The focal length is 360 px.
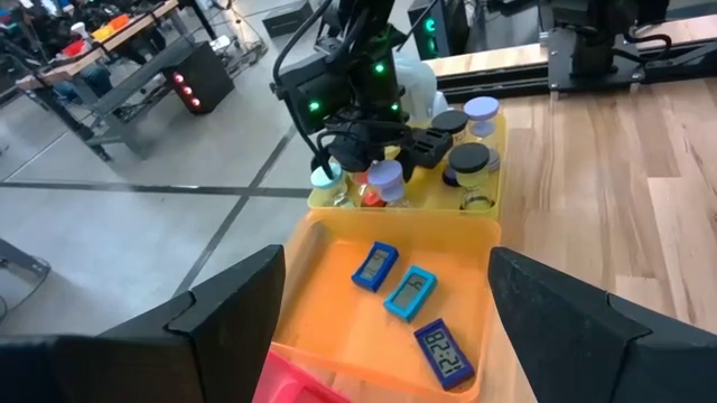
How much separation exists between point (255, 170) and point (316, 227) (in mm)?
2016

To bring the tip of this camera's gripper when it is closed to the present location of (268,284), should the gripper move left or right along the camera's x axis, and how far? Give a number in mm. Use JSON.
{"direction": "left", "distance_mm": 30}

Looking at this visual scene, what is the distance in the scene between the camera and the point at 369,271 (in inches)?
18.22

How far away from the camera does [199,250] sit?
6.616ft

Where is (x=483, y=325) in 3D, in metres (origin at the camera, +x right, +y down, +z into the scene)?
(0.130, 0.127, 0.382)

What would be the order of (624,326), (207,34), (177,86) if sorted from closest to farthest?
1. (624,326)
2. (177,86)
3. (207,34)

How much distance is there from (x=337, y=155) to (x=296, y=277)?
17.2 cm

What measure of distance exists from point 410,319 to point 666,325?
363mm

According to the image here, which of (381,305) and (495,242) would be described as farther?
(381,305)

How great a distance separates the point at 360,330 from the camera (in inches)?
16.66

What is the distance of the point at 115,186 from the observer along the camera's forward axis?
296.6 cm

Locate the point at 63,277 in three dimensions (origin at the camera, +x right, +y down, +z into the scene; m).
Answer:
(-1.893, 0.459, 2.284)

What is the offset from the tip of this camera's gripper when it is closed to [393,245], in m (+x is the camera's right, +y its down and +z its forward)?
(0.035, 0.036, 0.380)

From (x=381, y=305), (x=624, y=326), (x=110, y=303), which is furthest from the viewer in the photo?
(x=110, y=303)

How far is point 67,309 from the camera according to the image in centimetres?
204.4

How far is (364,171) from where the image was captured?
46.0 cm

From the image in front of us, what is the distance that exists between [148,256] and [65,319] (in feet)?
1.71

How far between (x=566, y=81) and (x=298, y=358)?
57.5 cm

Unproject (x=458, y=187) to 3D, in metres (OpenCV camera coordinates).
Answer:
(0.143, -0.025, 0.529)

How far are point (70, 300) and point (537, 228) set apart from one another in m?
2.58

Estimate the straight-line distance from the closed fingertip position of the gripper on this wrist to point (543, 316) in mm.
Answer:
43

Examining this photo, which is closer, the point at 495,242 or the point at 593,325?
the point at 593,325

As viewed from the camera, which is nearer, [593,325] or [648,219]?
[593,325]

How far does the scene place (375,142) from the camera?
0.43 meters

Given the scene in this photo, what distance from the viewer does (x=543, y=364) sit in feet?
0.27

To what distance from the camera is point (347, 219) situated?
491 millimetres

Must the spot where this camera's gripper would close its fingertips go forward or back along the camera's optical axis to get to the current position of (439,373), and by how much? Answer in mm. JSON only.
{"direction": "forward", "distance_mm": 240}
